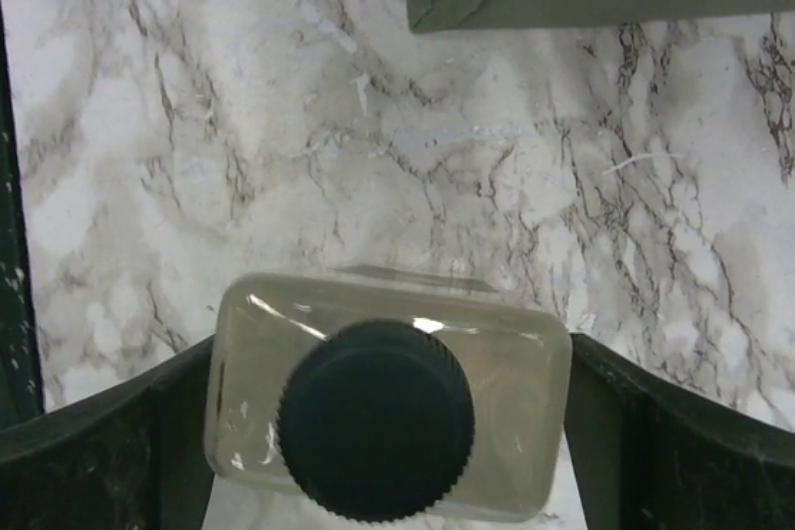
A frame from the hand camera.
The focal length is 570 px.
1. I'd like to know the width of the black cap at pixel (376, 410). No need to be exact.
3 cm
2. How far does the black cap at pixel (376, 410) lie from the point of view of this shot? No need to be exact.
Roughly 9 cm from the viewpoint.
